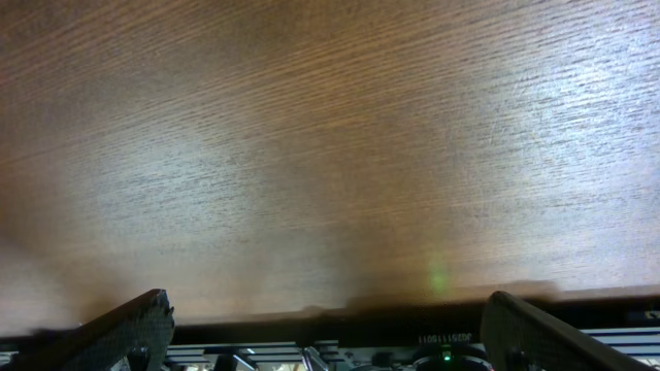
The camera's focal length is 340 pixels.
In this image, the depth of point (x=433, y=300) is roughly 0.29 metres.
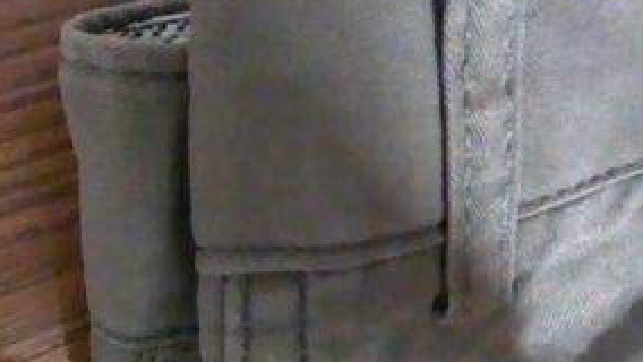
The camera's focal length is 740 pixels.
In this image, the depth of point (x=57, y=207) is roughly 0.10 metres.
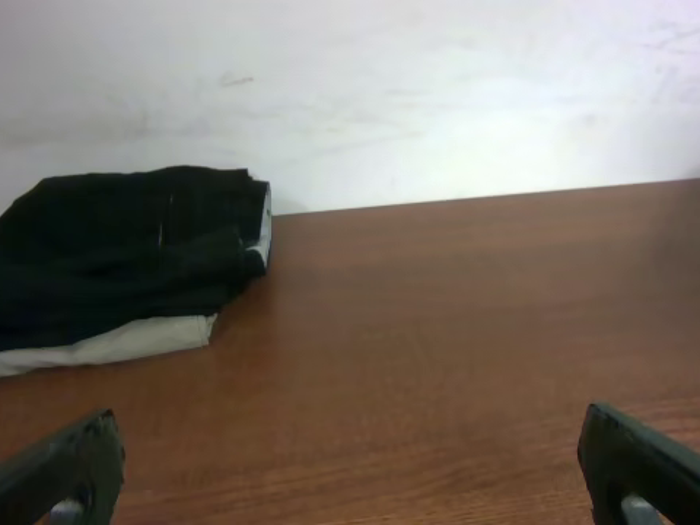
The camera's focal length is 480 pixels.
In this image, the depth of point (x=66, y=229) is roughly 0.47 metres.
